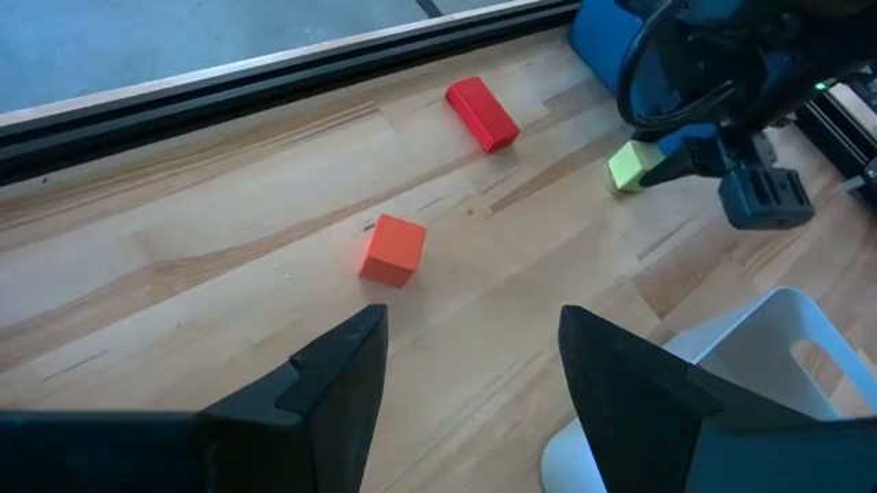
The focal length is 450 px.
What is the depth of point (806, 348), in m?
0.368
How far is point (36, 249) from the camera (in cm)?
22.6
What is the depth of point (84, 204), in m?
0.242
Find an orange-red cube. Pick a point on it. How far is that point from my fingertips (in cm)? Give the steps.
Where the fingertips would meet: at (482, 328), depth ≈ 11.0 cm
Orange-red cube: at (395, 249), depth ≈ 25.5 cm
Ahead = object depth - fingertip depth = 25.5 - 11.0 = 14.5 cm
Right of the fingertips ≈ -3.7 cm
Down from the fingertips ≈ -2.0 cm
Straight-line distance = √(ahead² + right² + down²) = √(14.5² + (-3.7)² + (-2.0)²) = 15.1 cm
